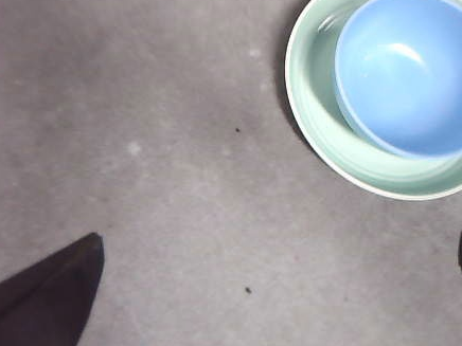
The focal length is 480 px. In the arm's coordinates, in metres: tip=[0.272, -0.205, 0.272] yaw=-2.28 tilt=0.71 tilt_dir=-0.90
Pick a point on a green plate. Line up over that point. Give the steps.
Green plate: at (313, 76)
Going straight down, the gripper lands at: (234, 279)
Error right in the image ≈ 0.061 m
Error up in the image ≈ 0.162 m
Image right, in the arm's axes = (cos(yaw), sin(yaw)) = (cos(-2.28), sin(-2.28)) = (-0.651, -0.759)
Image up, in the arm's axes = (-sin(yaw), cos(yaw)) = (0.759, -0.651)
Move = error right * image right + error up * image up = 0.061 * (-0.651, -0.759) + 0.162 * (0.759, -0.651) = (0.083, -0.152) m
New position = tip + move = (0.272, -0.205) + (0.083, -0.152) = (0.355, -0.357) m
Distance to move = sqrt(0.083^2 + (-0.152)^2) = 0.173 m
Lined up before the move (within 0.02 m)? 0.173 >= 0.02, so no
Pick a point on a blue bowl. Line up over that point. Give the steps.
Blue bowl: at (420, 74)
Going straight down, the gripper lands at: (234, 279)
Error right in the image ≈ 0.159 m
Error up in the image ≈ 0.172 m
Image right, in the arm's axes = (cos(yaw), sin(yaw)) = (cos(-2.28), sin(-2.28)) = (-0.651, -0.759)
Image up, in the arm's axes = (-sin(yaw), cos(yaw)) = (0.759, -0.651)
Move = error right * image right + error up * image up = 0.159 * (-0.651, -0.759) + 0.172 * (0.759, -0.651) = (0.027, -0.233) m
New position = tip + move = (0.272, -0.205) + (0.027, -0.233) = (0.299, -0.438) m
Distance to move = sqrt(0.027^2 + (-0.233)^2) = 0.235 m
Lined up before the move (within 0.02 m)? 0.235 >= 0.02, so no
